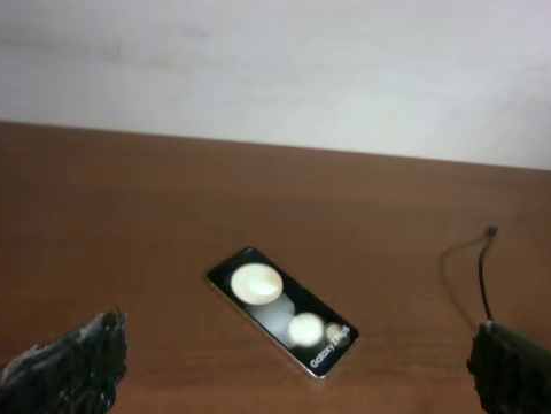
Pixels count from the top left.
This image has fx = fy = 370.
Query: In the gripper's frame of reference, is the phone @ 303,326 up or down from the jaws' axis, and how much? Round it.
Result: It's 20 centimeters down.
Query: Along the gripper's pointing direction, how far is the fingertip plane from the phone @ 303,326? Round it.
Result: The phone @ 303,326 is 22 centimeters ahead.
